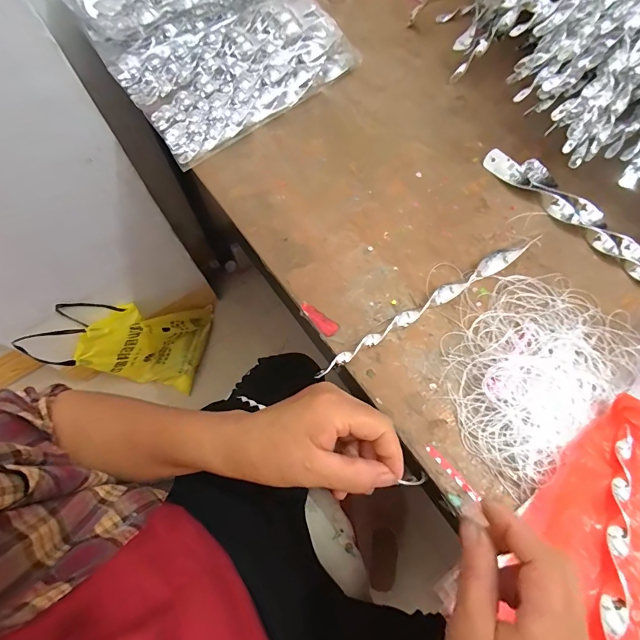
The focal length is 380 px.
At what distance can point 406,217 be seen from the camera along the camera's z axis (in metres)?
0.468

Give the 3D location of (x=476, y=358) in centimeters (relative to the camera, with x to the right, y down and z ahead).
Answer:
(15.7, 3.8, 38.4)

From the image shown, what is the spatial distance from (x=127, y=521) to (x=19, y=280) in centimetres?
76.4

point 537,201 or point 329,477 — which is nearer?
point 329,477

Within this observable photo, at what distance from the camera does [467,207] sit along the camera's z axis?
1.543 ft

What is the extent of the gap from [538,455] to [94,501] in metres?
0.360

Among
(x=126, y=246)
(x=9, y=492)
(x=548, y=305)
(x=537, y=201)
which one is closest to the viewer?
(x=9, y=492)

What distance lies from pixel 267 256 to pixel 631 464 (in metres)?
0.398

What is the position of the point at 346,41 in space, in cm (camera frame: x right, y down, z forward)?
(3.9, -40.9, 56.4)

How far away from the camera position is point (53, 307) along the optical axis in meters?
0.855

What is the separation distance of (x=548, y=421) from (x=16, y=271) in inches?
37.93

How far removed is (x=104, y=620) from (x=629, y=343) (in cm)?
49.0

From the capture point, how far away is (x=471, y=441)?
14.02 inches

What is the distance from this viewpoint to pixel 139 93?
55.3 centimetres

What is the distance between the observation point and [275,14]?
554 mm

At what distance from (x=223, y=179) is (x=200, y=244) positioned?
2.456ft

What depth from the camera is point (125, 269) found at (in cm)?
91.5

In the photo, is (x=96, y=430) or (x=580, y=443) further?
(x=580, y=443)

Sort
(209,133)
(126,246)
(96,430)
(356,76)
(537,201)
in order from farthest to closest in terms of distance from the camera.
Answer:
1. (126,246)
2. (356,76)
3. (209,133)
4. (537,201)
5. (96,430)

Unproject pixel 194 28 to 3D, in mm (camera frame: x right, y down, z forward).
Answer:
(-192, -445, 586)

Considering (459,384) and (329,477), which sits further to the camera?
(459,384)

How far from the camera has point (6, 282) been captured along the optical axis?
79.3 centimetres

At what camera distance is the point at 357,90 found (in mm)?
560
